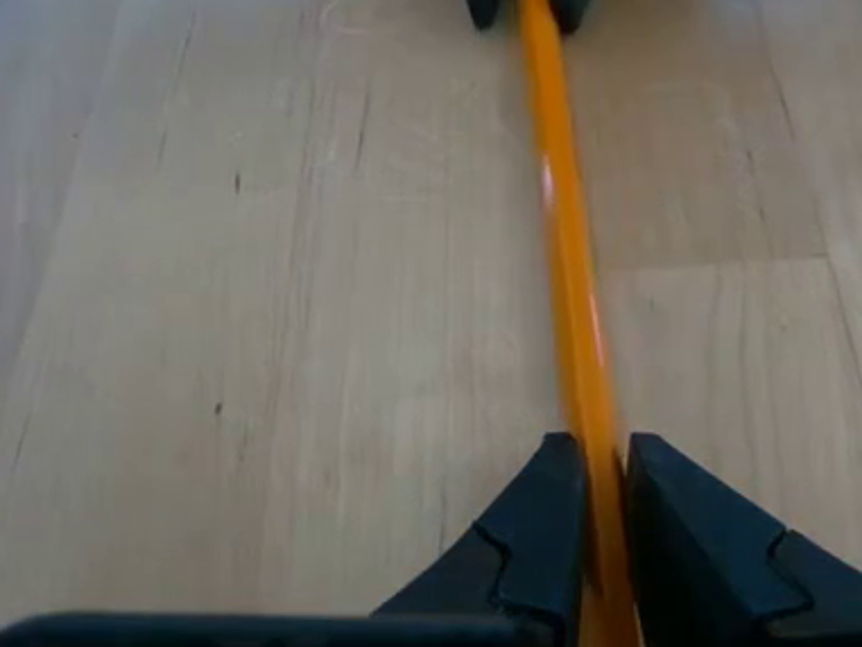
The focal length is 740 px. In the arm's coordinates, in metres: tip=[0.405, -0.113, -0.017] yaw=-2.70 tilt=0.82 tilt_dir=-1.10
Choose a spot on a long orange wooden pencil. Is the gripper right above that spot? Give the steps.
Long orange wooden pencil: pixel (566, 272)
Where the gripper would land: (587, 475)
Offset right in the image ≈ -0.002 m
Offset up in the image ≈ 0.026 m
Image right, in the arm's axes = (cos(yaw), sin(yaw)) = (cos(-2.70), sin(-2.70)) = (-0.904, -0.427)
Image up, in the arm's axes = (-sin(yaw), cos(yaw)) = (0.427, -0.904)
Move = offset right * image right + offset up * image up = -0.002 * (-0.904, -0.427) + 0.026 * (0.427, -0.904) = (0.013, -0.023) m
New position = tip + move = (0.405, -0.113) + (0.013, -0.023) = (0.418, -0.136) m
Length of the move = sqrt(0.013^2 + (-0.023)^2) = 0.026 m
Lined up (within 0.02 m)? 0.026 >= 0.02, so no
